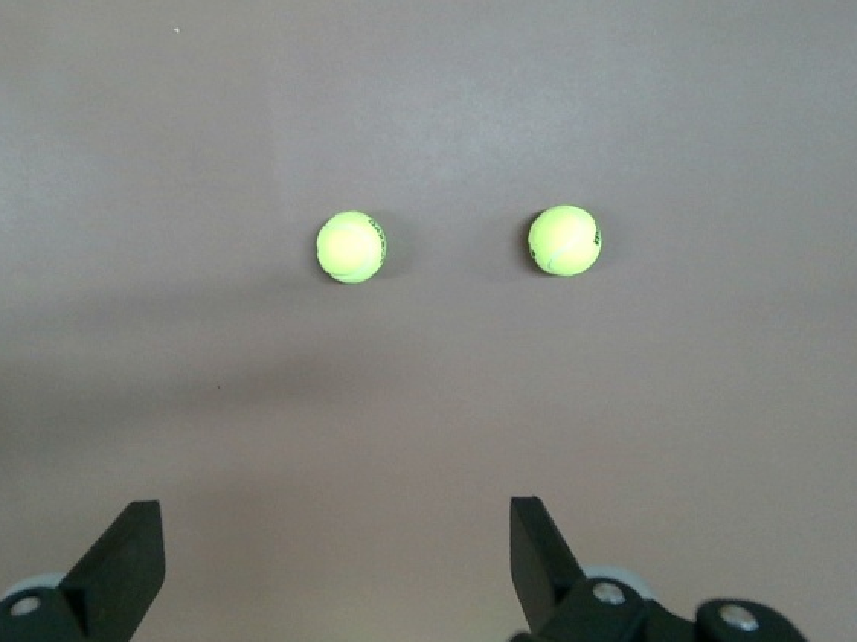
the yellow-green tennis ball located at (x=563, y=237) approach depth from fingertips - 39 centimeters.
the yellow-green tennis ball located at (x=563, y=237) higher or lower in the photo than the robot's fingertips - Higher.
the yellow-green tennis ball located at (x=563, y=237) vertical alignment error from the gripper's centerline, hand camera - 7 centimeters up.
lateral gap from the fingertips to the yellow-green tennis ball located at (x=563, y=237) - 19 centimeters right.
